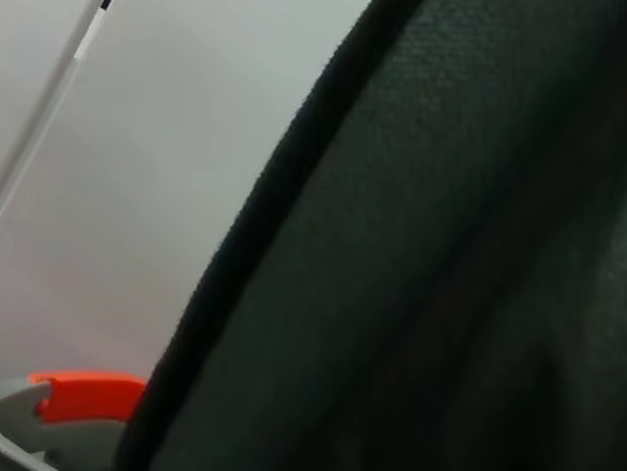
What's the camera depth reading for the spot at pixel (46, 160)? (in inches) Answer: It's 23.3 inches away.
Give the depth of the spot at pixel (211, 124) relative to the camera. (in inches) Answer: The camera is 24.0 inches from the spot at pixel (211, 124).
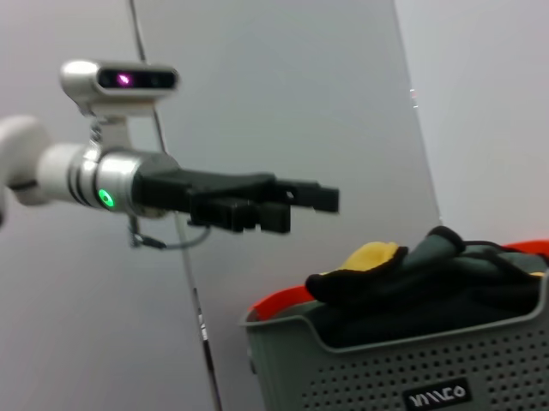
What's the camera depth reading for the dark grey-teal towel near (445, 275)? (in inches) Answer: It's 19.0 inches away.
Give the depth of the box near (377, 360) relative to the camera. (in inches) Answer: The camera is 18.3 inches from the box near (377, 360).
